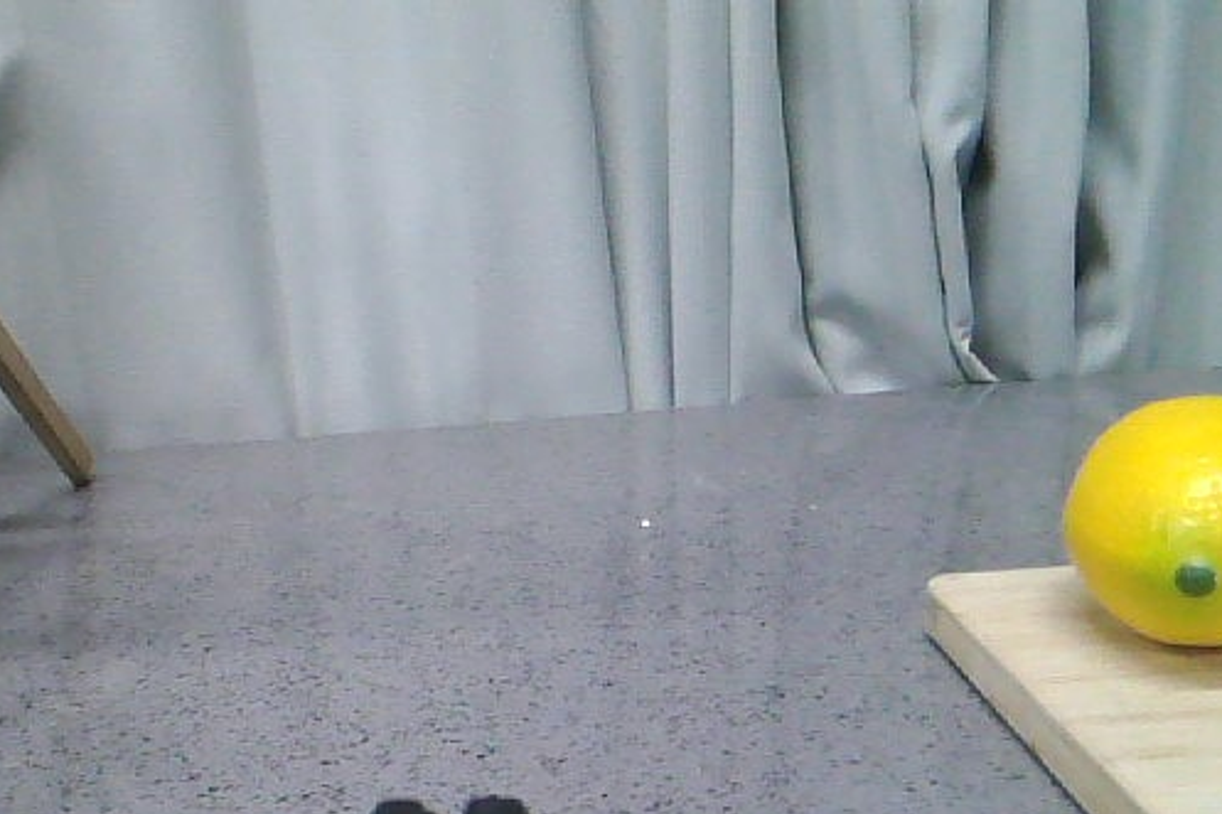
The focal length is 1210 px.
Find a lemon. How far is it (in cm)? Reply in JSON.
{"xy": [1151, 502], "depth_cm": 30.2}
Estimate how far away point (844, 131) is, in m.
0.65
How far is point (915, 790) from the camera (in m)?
0.31
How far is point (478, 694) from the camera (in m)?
0.38
